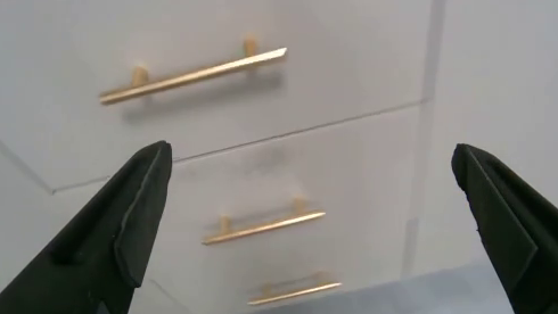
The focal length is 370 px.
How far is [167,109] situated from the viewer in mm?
336

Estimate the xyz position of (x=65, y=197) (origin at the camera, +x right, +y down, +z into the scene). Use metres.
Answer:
(-0.227, 0.043, 0.400)

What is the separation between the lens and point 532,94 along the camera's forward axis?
1.248ft

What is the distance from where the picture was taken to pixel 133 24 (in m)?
0.278

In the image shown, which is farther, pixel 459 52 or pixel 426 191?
pixel 426 191

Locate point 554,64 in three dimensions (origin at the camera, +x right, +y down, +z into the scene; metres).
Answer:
(0.265, -0.090, 0.353)

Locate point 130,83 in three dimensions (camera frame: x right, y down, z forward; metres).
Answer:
(-0.123, -0.061, 0.314)

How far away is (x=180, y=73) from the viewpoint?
0.312 metres

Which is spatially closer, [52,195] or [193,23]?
[193,23]

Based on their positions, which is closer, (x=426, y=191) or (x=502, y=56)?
(x=502, y=56)

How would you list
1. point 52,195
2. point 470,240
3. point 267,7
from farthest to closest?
point 470,240, point 52,195, point 267,7

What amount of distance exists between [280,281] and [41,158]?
38.5cm

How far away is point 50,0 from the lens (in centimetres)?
25.8

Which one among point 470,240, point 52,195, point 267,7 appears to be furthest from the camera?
point 470,240

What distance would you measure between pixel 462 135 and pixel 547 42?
0.391 feet

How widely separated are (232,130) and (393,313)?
0.634 metres

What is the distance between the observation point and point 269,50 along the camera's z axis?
30.8 centimetres

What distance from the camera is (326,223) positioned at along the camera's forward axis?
0.495 m

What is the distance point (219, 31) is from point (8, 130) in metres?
0.209

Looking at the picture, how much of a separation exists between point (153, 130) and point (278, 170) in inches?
5.38

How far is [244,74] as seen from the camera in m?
0.321

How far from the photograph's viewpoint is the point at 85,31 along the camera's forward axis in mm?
277

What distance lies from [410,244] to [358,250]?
85 millimetres
